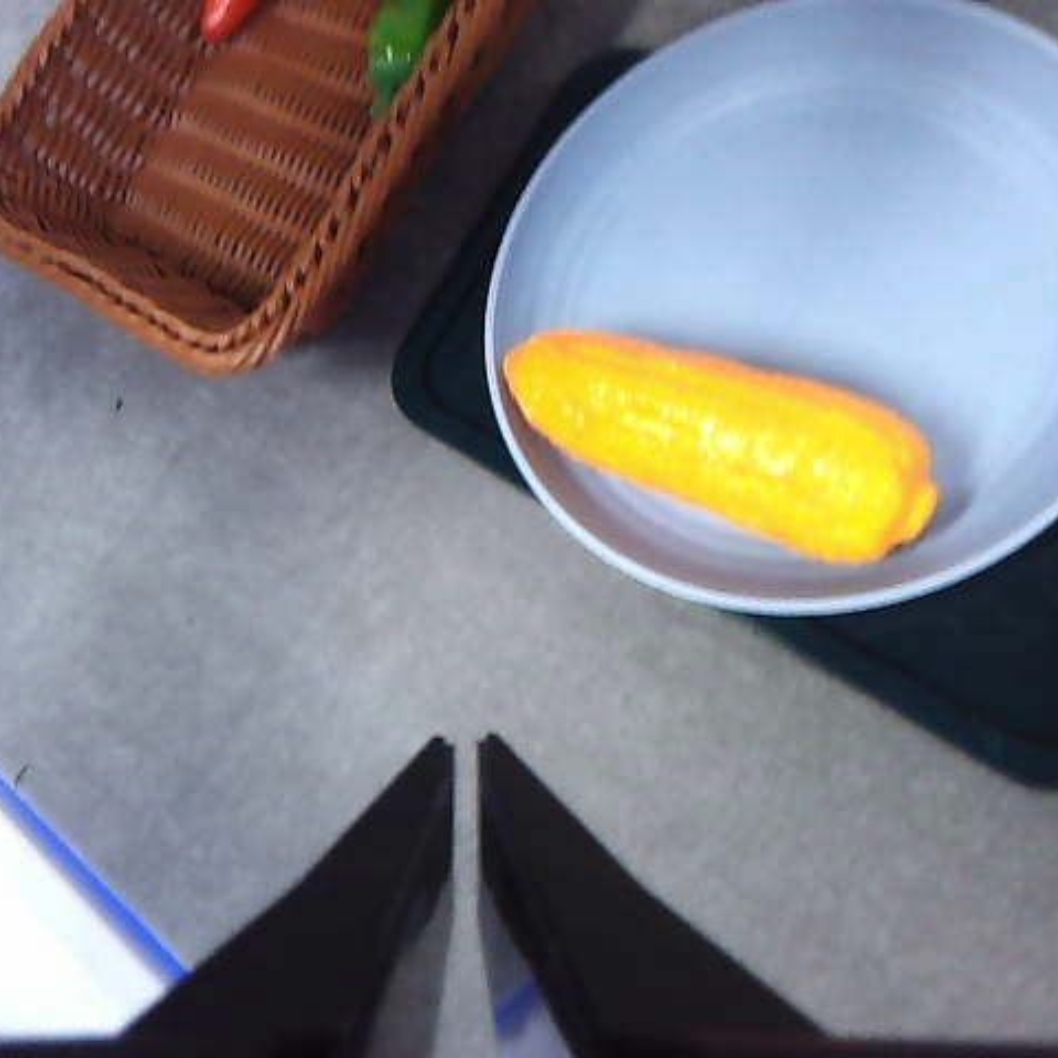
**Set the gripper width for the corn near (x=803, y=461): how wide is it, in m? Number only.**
0.043

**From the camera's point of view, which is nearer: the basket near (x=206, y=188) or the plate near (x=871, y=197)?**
plate

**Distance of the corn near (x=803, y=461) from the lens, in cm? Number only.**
27.8

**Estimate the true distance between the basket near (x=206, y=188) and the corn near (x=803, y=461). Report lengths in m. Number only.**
0.293

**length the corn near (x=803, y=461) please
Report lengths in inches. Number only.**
5.3

